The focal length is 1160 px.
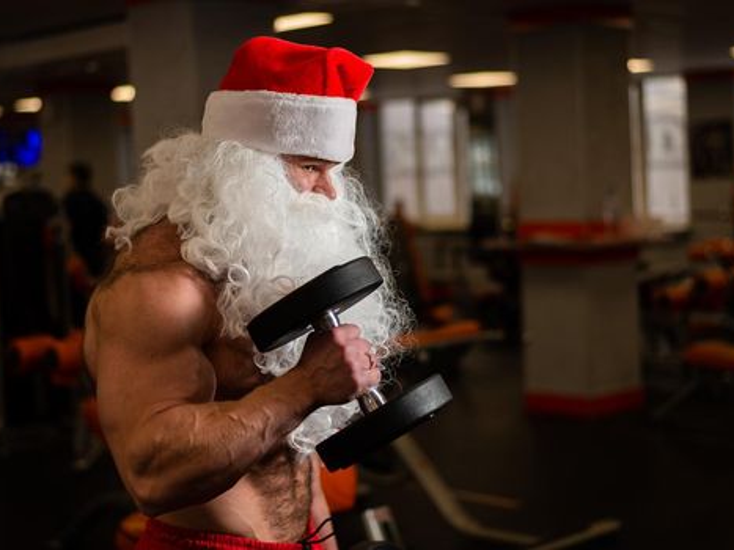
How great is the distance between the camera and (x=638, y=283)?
7569mm

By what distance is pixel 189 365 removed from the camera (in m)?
1.53

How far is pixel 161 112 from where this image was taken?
5883 mm

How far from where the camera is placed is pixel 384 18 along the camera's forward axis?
7.33 m

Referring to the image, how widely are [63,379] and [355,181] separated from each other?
4462mm

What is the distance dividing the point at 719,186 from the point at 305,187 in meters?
10.6

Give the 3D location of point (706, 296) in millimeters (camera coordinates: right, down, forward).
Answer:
(2199, 137, 7500)

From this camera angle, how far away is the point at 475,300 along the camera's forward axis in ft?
36.7

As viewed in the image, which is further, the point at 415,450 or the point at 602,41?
the point at 602,41

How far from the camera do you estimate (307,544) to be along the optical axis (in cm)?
183

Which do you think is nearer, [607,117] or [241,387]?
[241,387]

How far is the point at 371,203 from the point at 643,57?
29.3ft

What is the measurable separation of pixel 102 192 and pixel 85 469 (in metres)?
5.42

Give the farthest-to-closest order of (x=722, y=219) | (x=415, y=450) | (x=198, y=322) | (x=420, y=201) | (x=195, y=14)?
1. (x=420, y=201)
2. (x=722, y=219)
3. (x=195, y=14)
4. (x=415, y=450)
5. (x=198, y=322)

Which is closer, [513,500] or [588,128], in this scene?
[513,500]

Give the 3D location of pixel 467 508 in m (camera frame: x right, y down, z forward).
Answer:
(0.44, 1.02, 5.04)

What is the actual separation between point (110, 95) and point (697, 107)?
590 centimetres

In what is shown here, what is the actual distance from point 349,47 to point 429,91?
491cm

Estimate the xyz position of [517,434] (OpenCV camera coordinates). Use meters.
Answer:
(0.85, 0.90, 6.55)

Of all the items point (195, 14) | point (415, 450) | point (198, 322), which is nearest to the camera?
point (198, 322)

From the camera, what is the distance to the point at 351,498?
3.32 meters

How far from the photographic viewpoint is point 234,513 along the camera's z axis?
171 centimetres

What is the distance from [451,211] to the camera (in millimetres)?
14871
